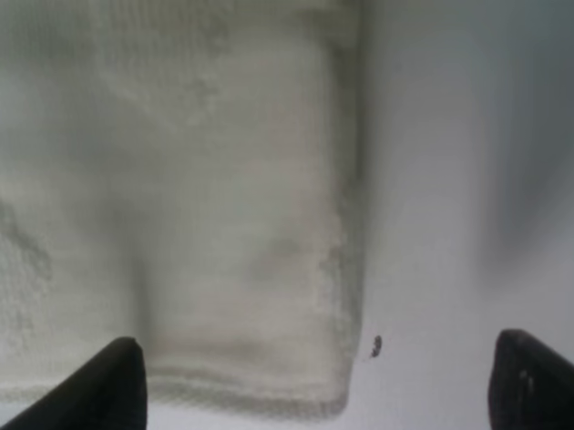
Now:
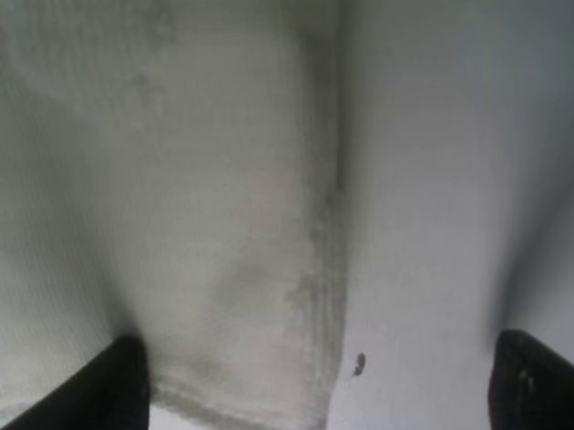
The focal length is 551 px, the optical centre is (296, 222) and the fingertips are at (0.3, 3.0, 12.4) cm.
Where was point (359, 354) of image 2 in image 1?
[376, 337]
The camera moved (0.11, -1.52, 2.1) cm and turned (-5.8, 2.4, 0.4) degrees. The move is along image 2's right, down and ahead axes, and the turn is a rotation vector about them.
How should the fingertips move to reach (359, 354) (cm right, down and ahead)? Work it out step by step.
In image 1: (376, 337)
Lens distortion: small
With the camera's turn undone = (376, 337) rotated by (5.8, -2.4, -0.4) degrees = (352, 279)
Parallax in y = 279 - 354 = -75 px
Pixels from centre = 279 - 222 = 57 px
Depth = (focal length · move down - pixels from centre · move ahead) / parallax = (551 · (-1.52) - 57 · 2.1) / (-75) = (-837.52 - 119.7) / (-75) = -957.22 / (-75) = 12.8 cm
Right of the camera = (x - centre x) · depth / focal length = (359 - 296) · 12.8 / 551 = 1.5 cm
Down from the camera = (y - centre y) · depth / focal length = (354 - 222) · 12.8 / 551 = 3.1 cm
From the fingertips = (right, down, depth) - fingertips = (1.5, 3.1, 12.8) - (0.3, 3.0, 12.4) = (1.2, 0.1, 0.4) cm
If I closed now, would that point be between the fingertips? yes
